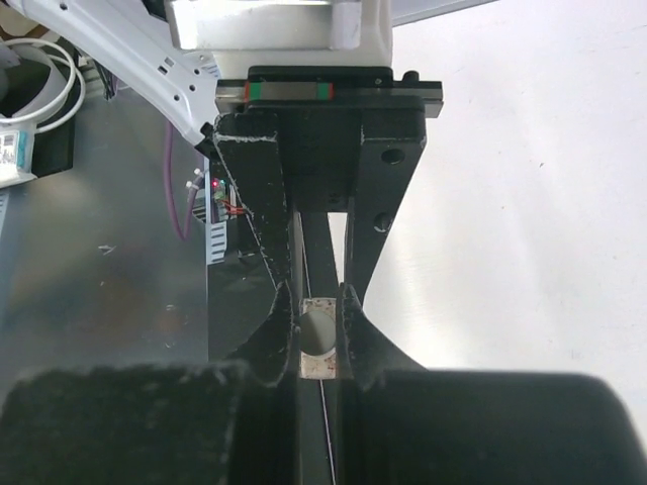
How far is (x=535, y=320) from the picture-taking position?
417 mm

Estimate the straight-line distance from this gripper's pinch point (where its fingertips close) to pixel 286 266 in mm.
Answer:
29

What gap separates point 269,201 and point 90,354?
1.535 feet

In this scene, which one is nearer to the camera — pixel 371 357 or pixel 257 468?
pixel 257 468

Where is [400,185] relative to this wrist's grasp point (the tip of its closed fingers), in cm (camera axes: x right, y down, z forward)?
(3.0, -4.1, -0.2)

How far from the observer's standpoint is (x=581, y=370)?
1.285 feet

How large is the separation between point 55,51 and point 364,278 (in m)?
0.749

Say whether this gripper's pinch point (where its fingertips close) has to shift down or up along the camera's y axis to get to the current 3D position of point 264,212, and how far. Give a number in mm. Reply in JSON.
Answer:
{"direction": "up", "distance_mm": 32}

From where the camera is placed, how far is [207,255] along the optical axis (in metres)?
0.521

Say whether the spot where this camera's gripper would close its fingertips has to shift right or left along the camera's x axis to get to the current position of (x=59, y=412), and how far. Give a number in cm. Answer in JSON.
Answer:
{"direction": "left", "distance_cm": 2.1}

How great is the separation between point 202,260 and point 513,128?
43.9 cm

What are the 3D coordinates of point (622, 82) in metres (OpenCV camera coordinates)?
(0.380, -0.212, 0.500)

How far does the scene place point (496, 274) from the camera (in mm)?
443

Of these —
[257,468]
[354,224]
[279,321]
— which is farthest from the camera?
[354,224]

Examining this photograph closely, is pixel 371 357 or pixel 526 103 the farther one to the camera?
pixel 526 103

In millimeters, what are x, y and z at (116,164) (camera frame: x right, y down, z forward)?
(-324, -130, 610)

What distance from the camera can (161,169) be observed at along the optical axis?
0.592 metres

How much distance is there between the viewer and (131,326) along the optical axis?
0.502 metres

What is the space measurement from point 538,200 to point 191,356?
454 millimetres

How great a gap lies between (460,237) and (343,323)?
39.6 cm

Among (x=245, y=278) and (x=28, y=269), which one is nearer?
(x=245, y=278)

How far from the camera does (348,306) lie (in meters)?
0.116

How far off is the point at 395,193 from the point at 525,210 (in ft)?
1.235

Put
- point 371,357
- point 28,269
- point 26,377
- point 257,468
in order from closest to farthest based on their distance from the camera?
point 257,468 < point 371,357 < point 26,377 < point 28,269

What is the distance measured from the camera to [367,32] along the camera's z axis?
114mm

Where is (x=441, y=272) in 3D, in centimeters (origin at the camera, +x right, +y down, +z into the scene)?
(13.5, 2.8, 45.7)

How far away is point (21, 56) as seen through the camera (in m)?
0.664
